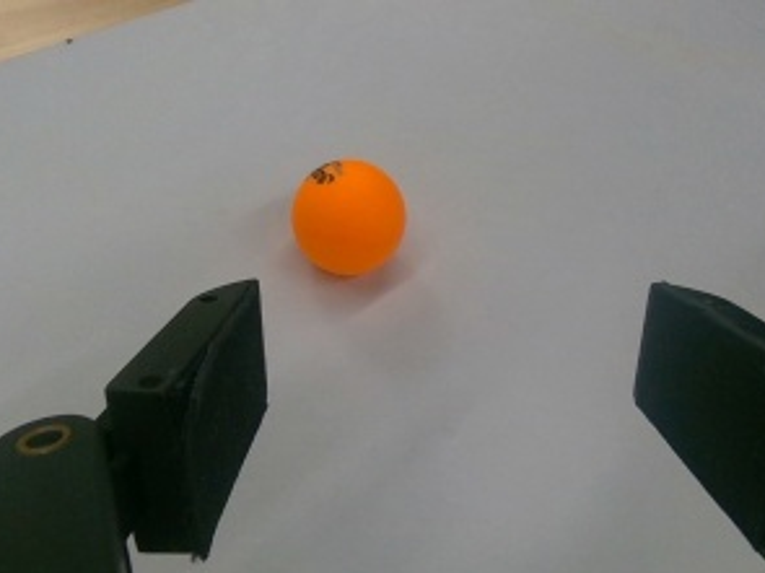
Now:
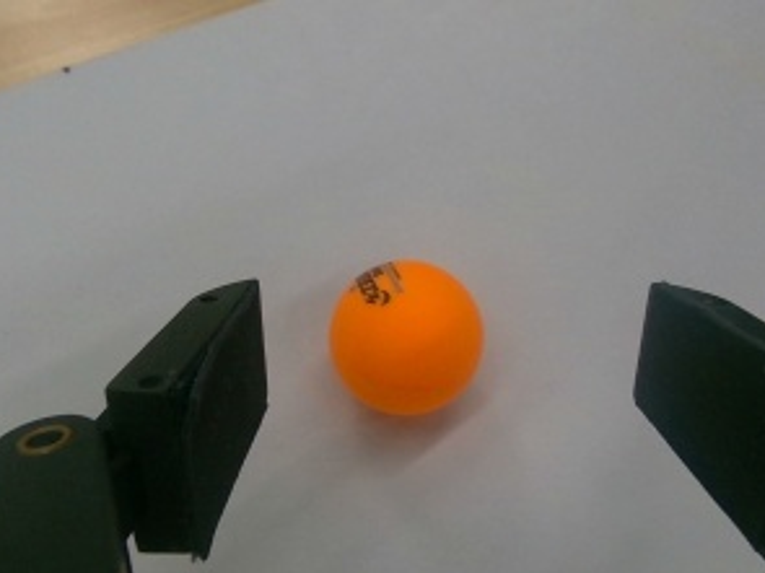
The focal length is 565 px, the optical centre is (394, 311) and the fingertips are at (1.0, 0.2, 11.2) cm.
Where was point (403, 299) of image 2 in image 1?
[345, 179]
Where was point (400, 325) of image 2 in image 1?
[344, 198]
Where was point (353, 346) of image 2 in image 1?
[310, 220]
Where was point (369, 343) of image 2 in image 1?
[321, 218]
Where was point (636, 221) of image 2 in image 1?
[545, 161]
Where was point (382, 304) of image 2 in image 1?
[328, 183]
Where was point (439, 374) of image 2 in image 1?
[375, 247]
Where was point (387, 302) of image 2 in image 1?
[332, 181]
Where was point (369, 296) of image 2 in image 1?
[319, 179]
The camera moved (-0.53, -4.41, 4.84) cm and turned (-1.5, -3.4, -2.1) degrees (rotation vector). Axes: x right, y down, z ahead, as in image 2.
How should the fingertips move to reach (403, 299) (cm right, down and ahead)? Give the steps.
Same point in image 1: (345, 179)
Lens distortion: small
With the camera's turn undone = (345, 179) rotated by (1.5, 3.4, 2.1) degrees = (384, 163)
Disparity in y = 163 - 299 = -136 px
Pixels from centre = 163 - 311 = -148 px
Depth = (focal length · move down - pixels from centre · move ahead) / disparity = (565 · (-4.41) - (-148) · 4.84) / (-136) = (-2491.65 - (-716.32)) / (-136) = -1775.33 / (-136) = 13.1 cm
Right of the camera = (x - centre x) · depth / focal length = (403 - 394) · 13.1 / 565 = 0.2 cm
Down from the camera = (y - centre y) · depth / focal length = (299 - 311) · 13.1 / 565 = -0.3 cm
From the fingertips = (right, down, depth) - fingertips = (0.2, -0.3, 13.1) - (1.0, 0.2, 11.2) = (-0.8, -0.5, 1.9) cm
Between the fingers? no
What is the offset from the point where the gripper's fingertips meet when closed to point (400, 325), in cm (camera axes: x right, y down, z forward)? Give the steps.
Same point in image 1: (344, 198)
Lens distortion: small
With the camera's turn undone = (344, 198) rotated by (1.5, 3.4, 2.1) degrees = (382, 182)
Disparity in y = 182 - 325 = -143 px
Pixels from centre = 182 - 311 = -129 px
Depth = (focal length · move down - pixels from centre · move ahead) / disparity = (565 · (-4.41) - (-129) · 4.84) / (-143) = (-2491.65 - (-624.36)) / (-143) = -1867.29 / (-143) = 13.1 cm
Right of the camera = (x - centre x) · depth / focal length = (400 - 394) · 13.1 / 565 = 0.1 cm
Down from the camera = (y - centre y) · depth / focal length = (325 - 311) · 13.1 / 565 = 0.3 cm
From the fingertips = (right, down, depth) - fingertips = (0.1, 0.3, 13.1) - (1.0, 0.2, 11.2) = (-0.9, 0.1, 1.9) cm
Between the fingers? no
